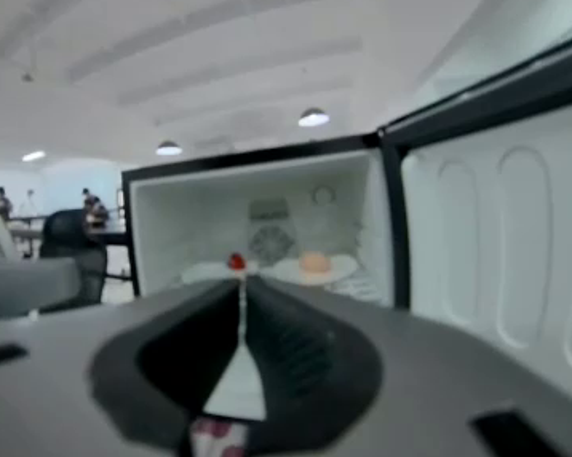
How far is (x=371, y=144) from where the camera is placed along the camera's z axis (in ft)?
0.955

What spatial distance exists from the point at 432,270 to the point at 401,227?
0.171ft

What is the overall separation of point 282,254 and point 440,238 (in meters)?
0.343

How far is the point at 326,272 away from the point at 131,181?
1.200 feet

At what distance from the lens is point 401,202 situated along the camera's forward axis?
0.247 meters

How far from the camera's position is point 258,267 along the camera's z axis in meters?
0.490

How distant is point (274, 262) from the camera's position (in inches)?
20.49

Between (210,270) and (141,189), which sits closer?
(141,189)

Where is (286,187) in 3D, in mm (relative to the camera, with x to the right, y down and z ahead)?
(3, -85, 509)

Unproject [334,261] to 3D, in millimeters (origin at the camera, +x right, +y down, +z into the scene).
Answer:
(96, 66, 495)

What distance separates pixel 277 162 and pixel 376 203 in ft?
0.463

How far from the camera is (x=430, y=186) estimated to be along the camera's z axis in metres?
0.217

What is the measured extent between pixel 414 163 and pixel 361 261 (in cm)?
25.4

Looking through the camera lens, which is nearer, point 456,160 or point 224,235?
point 456,160

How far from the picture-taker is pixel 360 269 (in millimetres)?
441

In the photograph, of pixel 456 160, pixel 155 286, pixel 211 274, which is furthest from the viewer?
pixel 211 274

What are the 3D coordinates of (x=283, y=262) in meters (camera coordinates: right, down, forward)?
(-0.004, 0.071, 0.516)

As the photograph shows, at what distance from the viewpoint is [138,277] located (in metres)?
0.351

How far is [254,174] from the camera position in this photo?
0.339m

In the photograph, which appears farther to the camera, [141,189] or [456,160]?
[141,189]

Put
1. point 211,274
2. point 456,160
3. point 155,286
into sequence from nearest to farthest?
point 456,160 < point 155,286 < point 211,274

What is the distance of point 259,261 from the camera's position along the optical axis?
522 mm

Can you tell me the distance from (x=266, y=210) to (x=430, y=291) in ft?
1.169
